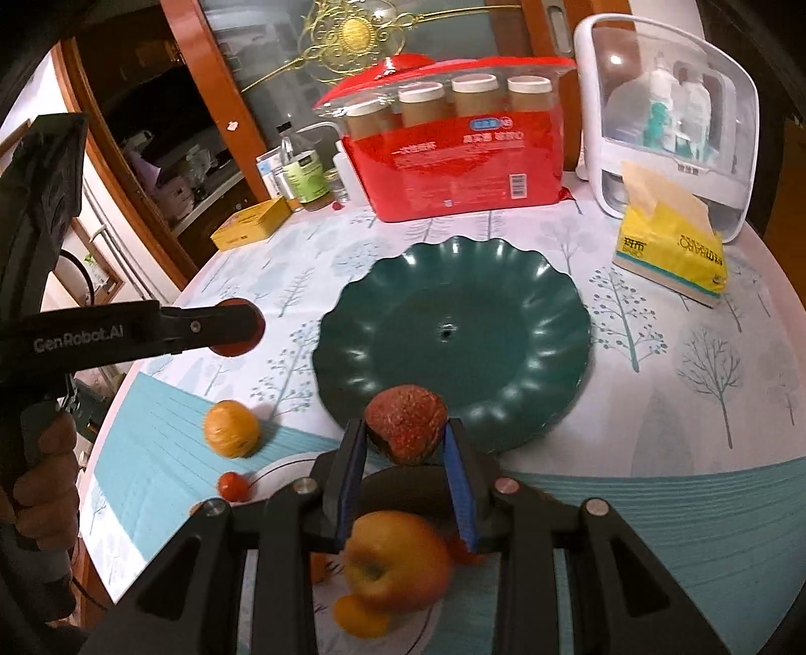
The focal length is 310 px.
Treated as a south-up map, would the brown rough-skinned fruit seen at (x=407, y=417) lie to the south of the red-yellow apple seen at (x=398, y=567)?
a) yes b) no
a
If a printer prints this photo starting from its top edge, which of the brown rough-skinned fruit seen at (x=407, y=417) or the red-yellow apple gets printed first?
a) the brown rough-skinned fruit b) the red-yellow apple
a
